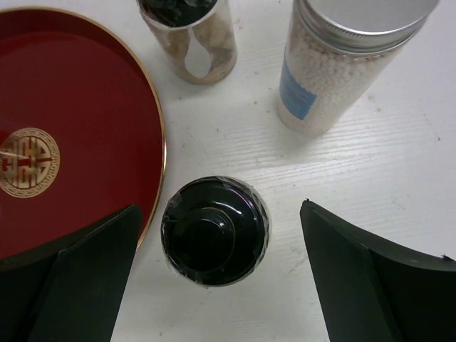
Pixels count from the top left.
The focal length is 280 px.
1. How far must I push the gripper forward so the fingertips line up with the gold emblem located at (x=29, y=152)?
0.113 meters
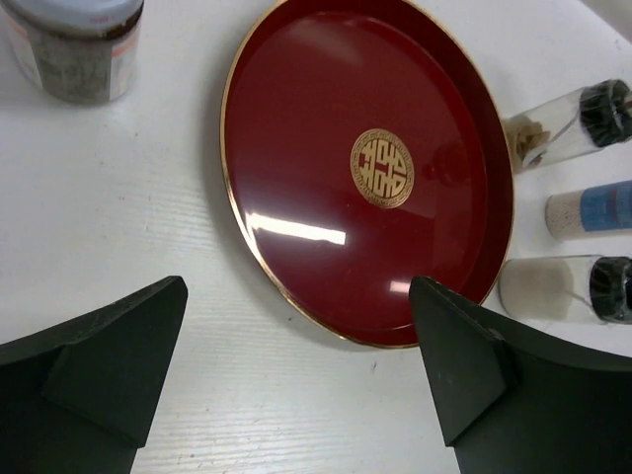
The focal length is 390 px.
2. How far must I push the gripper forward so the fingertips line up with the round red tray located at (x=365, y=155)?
0.185 meters
